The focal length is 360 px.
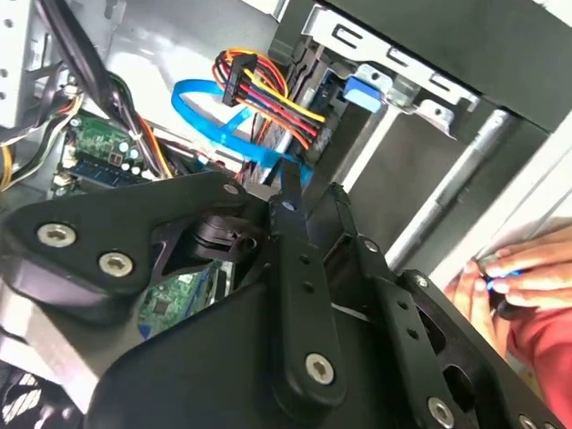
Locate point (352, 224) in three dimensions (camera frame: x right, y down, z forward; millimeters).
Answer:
(25, 4, 134)

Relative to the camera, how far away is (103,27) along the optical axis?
22.9 cm

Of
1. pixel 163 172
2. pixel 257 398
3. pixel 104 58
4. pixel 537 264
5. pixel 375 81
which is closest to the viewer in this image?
pixel 257 398

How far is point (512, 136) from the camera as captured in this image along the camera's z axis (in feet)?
0.53

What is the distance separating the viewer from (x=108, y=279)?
2.50 inches

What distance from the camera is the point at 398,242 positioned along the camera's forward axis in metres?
0.20

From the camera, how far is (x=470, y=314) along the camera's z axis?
410 mm

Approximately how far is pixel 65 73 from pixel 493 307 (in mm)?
466

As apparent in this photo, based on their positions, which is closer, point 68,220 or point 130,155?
point 68,220

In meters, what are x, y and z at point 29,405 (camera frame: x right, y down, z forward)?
(-0.228, 0.171, 0.318)

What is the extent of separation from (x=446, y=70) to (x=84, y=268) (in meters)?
0.15

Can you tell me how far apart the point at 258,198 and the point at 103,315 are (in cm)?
6.5

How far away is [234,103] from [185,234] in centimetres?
9.1

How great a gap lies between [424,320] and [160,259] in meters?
0.08

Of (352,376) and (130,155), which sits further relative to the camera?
(130,155)

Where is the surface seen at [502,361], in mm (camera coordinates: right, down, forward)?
(56, 38, 93)

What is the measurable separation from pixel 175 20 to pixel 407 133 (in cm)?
20.1

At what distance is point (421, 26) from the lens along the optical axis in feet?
0.45

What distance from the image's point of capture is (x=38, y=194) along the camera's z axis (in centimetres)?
33.7

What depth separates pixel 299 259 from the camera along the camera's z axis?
0.294 feet

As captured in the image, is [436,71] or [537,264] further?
[537,264]

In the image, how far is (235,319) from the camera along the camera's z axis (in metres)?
0.07

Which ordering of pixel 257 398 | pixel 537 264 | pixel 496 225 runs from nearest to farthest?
pixel 257 398, pixel 537 264, pixel 496 225
